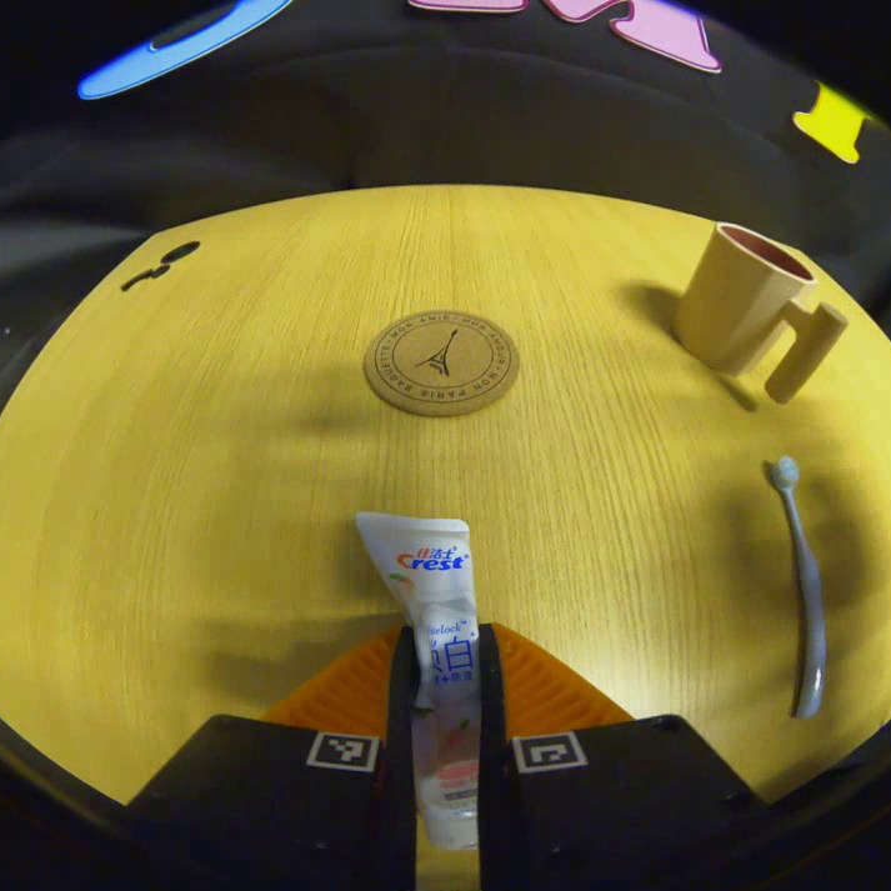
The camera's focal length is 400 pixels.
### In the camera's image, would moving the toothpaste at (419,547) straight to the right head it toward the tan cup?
yes

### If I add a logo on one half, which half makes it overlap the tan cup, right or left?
right

